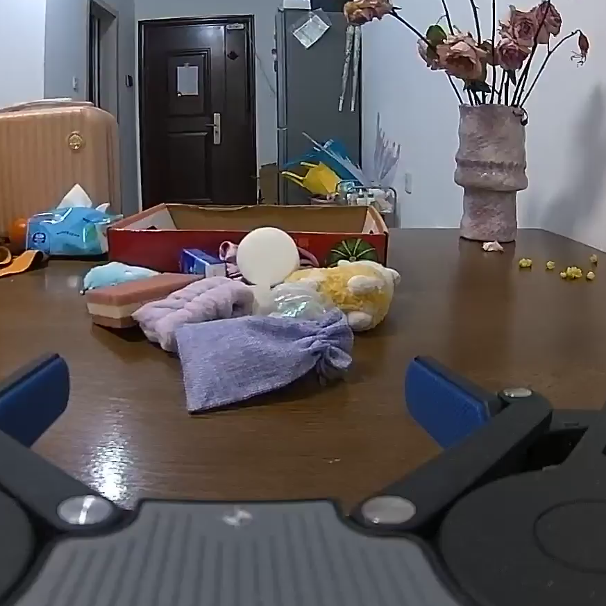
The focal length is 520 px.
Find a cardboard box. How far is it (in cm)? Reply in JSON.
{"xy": [151, 239], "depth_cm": 59.0}
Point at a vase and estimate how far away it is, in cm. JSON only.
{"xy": [490, 164], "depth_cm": 79.1}
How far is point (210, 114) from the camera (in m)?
4.982
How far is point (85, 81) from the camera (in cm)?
363.3
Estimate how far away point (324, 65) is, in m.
3.216
